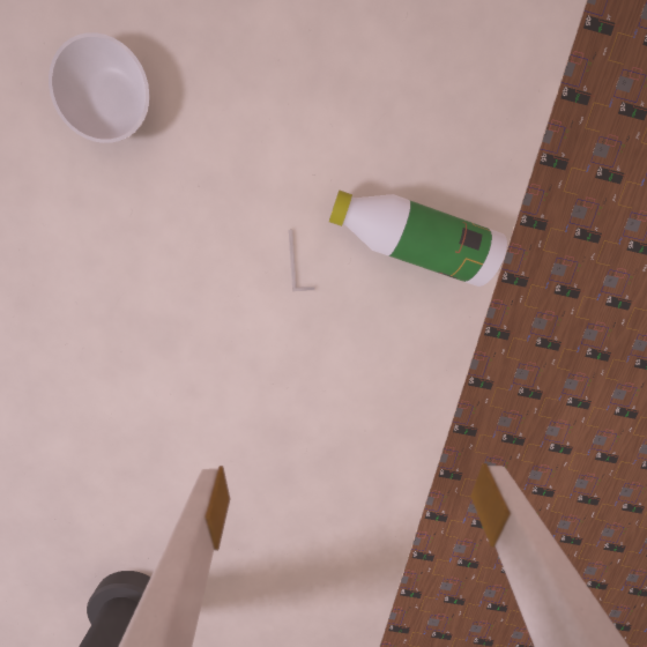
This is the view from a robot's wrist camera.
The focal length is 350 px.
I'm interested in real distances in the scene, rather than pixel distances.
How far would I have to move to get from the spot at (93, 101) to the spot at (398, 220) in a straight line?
Approximately 30.1 cm
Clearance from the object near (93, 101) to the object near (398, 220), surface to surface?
Approximately 18.0 cm
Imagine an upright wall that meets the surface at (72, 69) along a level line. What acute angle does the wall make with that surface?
Approximately 35 deg
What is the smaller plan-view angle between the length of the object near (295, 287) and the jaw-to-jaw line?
Approximately 87 deg
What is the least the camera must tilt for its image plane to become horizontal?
Approximately 12 deg
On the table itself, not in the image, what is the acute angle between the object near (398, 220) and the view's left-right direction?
Approximately 18 deg
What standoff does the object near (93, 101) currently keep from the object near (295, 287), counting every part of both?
Approximately 15.6 cm
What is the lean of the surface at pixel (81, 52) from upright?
Approximately 31 deg
